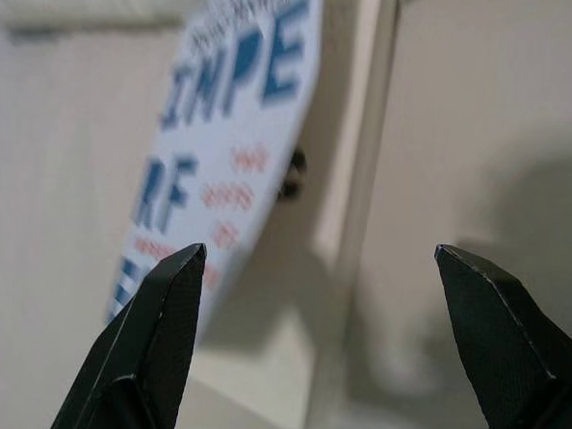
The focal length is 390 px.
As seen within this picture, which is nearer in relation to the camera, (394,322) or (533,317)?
(533,317)

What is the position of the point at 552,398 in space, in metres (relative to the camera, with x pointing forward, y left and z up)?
(0.066, -0.045, -0.031)

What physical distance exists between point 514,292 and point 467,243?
48 millimetres

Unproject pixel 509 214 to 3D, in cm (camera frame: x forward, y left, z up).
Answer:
(11.9, -6.9, 0.0)

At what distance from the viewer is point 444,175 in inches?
5.35

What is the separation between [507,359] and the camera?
0.077 metres

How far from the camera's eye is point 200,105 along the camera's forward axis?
187mm

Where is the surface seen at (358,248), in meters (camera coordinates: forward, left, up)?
(0.148, -0.028, -0.013)

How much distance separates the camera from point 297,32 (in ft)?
0.446

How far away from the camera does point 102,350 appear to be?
71mm

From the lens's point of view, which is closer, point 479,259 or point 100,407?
point 100,407

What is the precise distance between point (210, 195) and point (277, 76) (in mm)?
52

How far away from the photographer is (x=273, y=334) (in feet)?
0.480

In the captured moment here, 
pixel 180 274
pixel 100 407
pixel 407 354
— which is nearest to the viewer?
pixel 100 407

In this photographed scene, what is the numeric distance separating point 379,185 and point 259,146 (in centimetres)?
5.0

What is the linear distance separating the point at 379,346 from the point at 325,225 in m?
0.047

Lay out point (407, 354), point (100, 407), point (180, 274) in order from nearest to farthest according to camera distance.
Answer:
point (100, 407) < point (180, 274) < point (407, 354)

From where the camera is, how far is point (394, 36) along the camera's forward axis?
15.8 cm

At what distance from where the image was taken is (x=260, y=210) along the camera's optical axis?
0.125 m

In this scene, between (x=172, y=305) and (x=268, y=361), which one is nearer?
(x=172, y=305)

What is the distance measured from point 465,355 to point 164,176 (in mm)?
157

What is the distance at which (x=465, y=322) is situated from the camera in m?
0.094

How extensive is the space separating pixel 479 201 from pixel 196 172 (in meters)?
0.112
